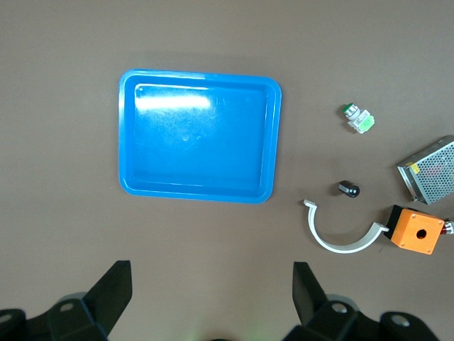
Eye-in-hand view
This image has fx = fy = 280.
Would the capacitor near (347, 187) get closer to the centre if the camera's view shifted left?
no
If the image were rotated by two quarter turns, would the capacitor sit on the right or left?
left
